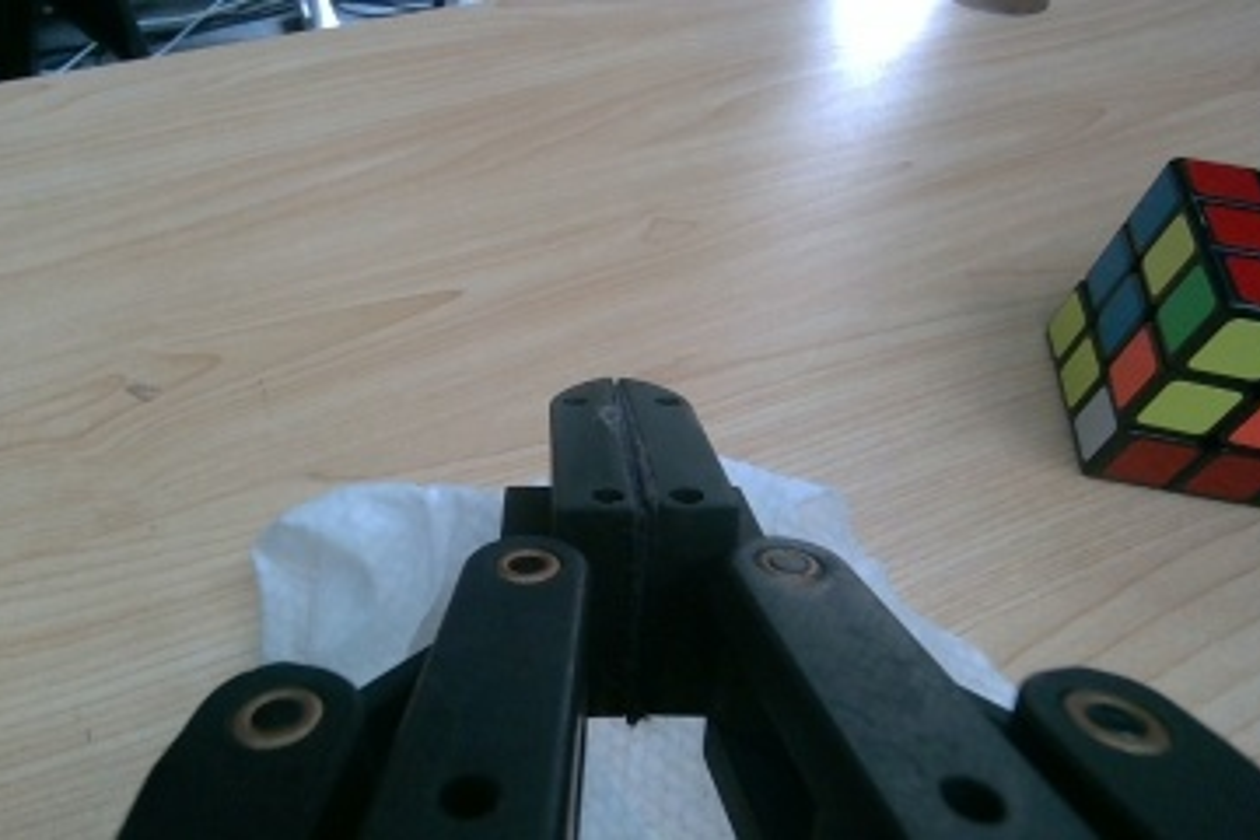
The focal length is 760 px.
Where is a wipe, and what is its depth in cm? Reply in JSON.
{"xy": [358, 551], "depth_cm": 16.8}
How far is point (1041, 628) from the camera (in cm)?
16.5
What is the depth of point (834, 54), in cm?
33.0
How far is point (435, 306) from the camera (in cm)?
22.9
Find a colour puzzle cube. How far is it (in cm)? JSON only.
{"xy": [1167, 323], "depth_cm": 16.8}
